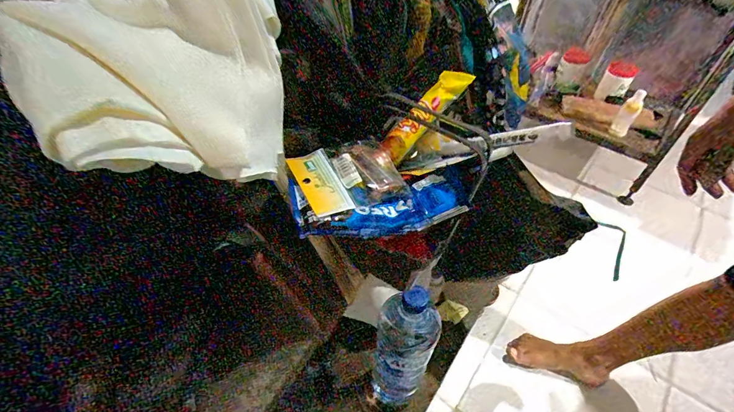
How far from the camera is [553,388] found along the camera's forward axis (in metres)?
0.897

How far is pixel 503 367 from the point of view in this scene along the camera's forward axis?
0.929 m

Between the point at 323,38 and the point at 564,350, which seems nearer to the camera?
the point at 323,38

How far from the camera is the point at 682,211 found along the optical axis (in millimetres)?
1233

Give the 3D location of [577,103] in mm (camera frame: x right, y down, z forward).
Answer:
(896, -434, 1487)

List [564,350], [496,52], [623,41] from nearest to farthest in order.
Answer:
[496,52] < [564,350] < [623,41]

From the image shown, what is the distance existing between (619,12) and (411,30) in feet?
5.999

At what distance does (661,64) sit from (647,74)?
61 mm

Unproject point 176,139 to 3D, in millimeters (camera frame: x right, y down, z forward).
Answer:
(-97, -34, 178)

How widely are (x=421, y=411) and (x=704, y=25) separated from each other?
2006mm

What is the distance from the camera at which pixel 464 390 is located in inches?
34.73

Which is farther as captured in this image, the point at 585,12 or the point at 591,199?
the point at 585,12

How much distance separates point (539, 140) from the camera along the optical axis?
1.557m

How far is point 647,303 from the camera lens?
1.226 meters

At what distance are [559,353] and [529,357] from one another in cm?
7.5

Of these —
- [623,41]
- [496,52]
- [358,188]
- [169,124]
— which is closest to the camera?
[169,124]

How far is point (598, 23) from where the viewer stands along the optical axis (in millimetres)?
1757

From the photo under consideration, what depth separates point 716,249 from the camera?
119.2cm

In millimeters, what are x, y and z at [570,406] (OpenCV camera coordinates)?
(509, 500, 874)

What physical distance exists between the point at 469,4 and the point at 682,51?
1.757 metres

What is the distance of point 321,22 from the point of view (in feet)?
1.001

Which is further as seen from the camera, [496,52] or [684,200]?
[684,200]

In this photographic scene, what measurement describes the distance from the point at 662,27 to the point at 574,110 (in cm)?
58.7
